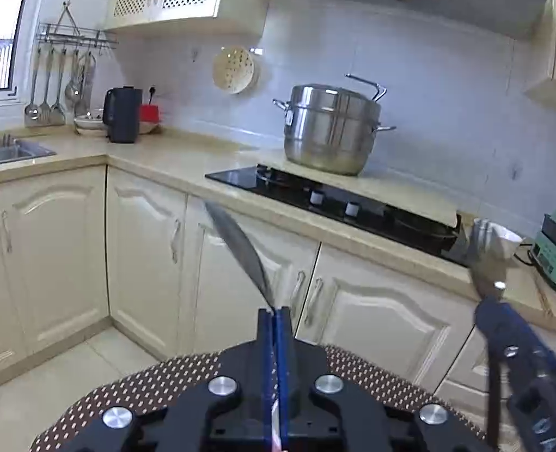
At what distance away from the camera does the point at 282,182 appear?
101.4 centimetres

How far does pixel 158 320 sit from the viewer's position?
1.145 meters

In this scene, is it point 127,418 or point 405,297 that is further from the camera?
point 405,297

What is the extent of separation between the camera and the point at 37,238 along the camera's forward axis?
88.6 cm

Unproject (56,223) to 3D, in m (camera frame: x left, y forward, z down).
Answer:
(0.736, 0.942, -0.014)

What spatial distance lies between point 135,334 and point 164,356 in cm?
16.4

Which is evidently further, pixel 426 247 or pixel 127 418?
pixel 426 247

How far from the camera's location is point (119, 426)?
0.058 m

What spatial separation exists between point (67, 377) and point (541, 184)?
1.892 m

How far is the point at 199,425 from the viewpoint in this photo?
6.2 centimetres

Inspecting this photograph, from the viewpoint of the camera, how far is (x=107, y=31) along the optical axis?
1320mm

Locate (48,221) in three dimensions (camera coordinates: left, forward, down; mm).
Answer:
(749, 911, -18)

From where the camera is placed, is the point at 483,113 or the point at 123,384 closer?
the point at 123,384

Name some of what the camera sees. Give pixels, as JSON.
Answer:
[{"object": "spoon", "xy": [240, 251]}]

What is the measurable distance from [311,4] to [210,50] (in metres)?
0.531

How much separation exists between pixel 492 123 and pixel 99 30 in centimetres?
177.6

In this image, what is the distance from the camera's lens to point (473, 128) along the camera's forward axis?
3.321 ft

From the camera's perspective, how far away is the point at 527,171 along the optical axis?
0.948 m
